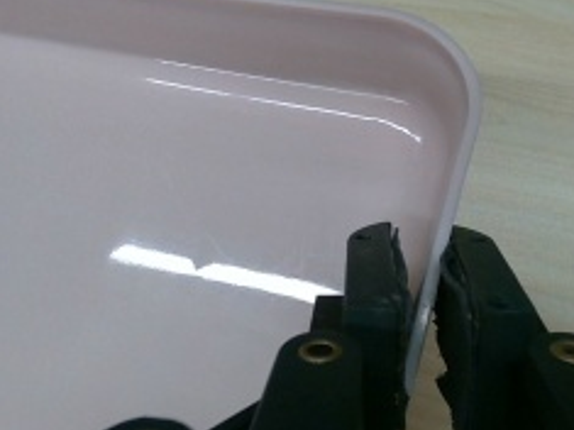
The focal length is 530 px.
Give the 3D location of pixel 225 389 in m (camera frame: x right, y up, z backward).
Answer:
(-0.018, -0.053, -0.165)

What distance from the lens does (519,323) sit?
7.1cm

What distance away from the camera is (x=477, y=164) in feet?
0.659

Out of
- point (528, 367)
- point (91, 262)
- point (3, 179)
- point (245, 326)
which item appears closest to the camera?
point (528, 367)

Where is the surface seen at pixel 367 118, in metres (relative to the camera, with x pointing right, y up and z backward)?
(0.028, 0.033, -0.179)

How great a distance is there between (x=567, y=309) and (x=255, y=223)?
114 mm

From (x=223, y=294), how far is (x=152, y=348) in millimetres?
28

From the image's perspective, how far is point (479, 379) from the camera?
72 mm

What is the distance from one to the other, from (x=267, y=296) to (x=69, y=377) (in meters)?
0.070

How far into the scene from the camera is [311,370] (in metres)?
0.067

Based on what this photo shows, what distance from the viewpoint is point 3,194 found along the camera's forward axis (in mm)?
213

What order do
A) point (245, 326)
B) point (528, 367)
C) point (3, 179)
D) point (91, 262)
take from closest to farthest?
point (528, 367), point (245, 326), point (91, 262), point (3, 179)

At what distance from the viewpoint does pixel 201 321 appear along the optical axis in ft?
0.576

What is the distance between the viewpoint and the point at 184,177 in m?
0.193

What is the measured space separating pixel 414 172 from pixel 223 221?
0.066 metres

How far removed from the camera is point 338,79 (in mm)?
180

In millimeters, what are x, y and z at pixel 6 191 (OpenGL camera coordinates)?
(-102, 8, -213)

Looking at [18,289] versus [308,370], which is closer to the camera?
[308,370]

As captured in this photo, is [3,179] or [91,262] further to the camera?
[3,179]

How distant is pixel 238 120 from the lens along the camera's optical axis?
19.2cm

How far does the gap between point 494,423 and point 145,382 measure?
0.415ft

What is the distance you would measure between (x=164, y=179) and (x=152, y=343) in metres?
0.056

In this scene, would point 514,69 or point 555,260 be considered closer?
point 555,260
